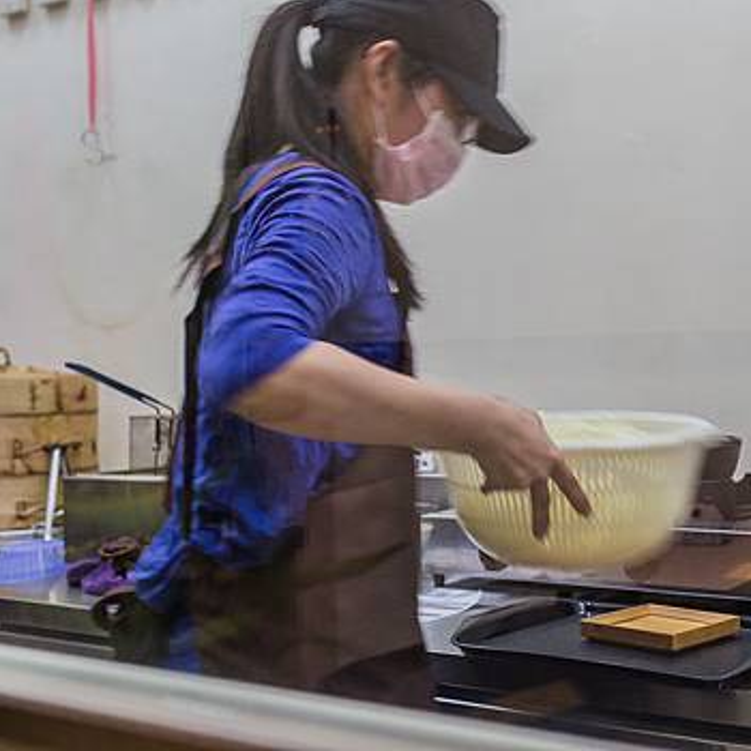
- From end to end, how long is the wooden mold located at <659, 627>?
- 0.17 m
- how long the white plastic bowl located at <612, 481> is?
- 0.28 m
